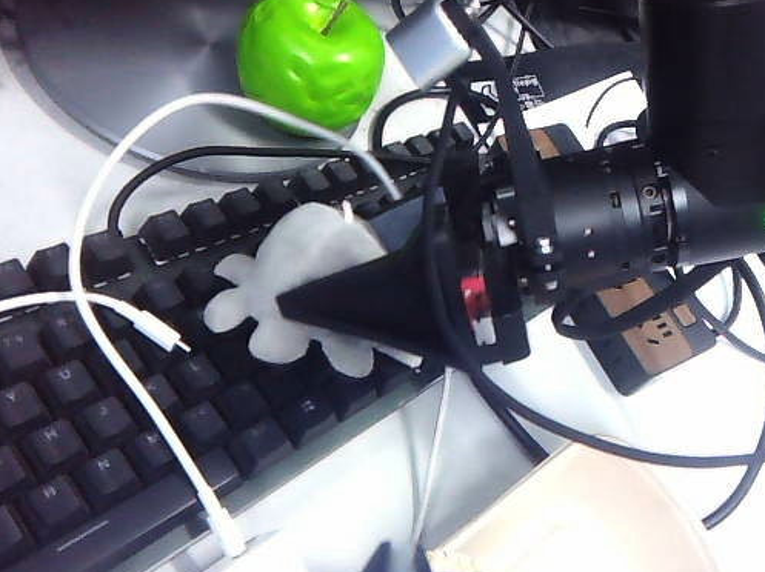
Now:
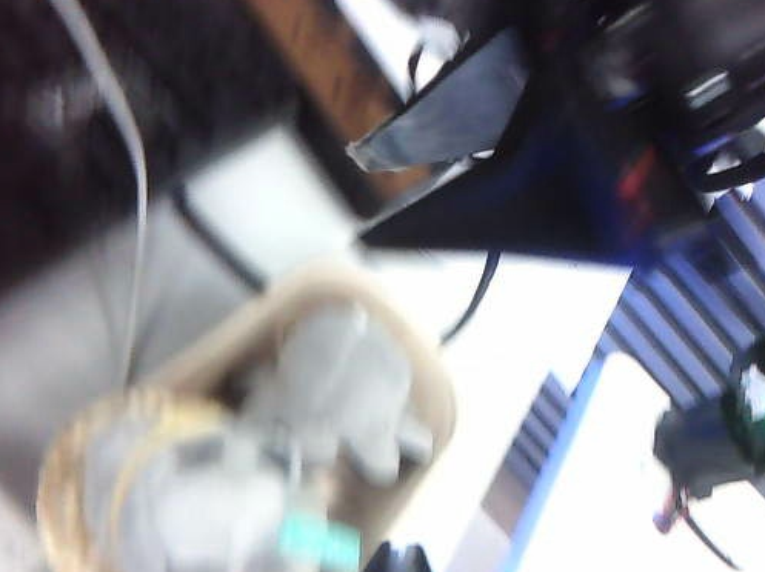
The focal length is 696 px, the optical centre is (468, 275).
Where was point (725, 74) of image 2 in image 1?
moved
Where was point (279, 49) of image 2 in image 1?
hidden
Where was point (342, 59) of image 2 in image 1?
hidden
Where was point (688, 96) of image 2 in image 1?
moved
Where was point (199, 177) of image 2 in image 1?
hidden
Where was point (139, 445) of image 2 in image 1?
out of view
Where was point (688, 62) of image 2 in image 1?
moved
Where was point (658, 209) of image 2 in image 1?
moved
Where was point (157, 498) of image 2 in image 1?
out of view
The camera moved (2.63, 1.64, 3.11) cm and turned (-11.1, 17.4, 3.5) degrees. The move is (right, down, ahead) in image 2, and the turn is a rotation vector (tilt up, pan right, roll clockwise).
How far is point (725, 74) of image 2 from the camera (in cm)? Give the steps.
In image 1: it moved, so can't triangulate
Depth by eye ≈ 17.5 cm
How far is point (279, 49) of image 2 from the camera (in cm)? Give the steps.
In image 1: hidden, so can't triangulate
Depth by eye ≈ 40.1 cm
